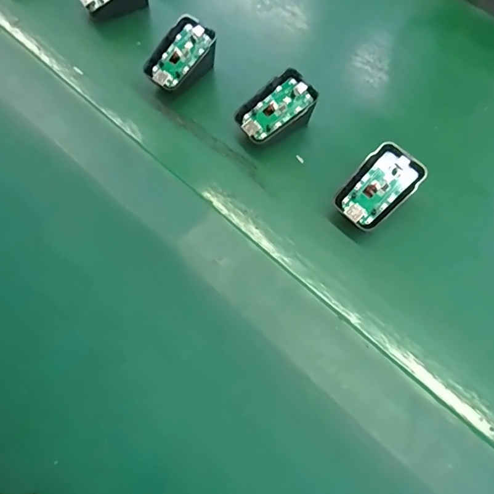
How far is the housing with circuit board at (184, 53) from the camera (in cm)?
41.9
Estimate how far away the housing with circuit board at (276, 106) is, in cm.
39.5
